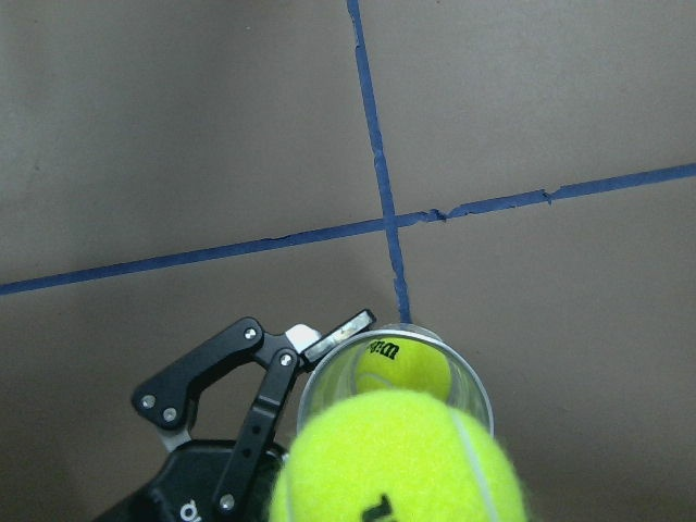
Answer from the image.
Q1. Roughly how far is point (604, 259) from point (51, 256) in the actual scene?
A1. roughly 0.475 m

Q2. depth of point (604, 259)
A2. roughly 0.389 m

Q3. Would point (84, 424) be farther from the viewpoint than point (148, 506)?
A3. yes

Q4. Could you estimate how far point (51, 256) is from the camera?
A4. roughly 0.460 m

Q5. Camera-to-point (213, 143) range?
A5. roughly 0.450 m

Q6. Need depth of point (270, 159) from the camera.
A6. roughly 0.441 m

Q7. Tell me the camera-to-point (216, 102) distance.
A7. roughly 0.455 m

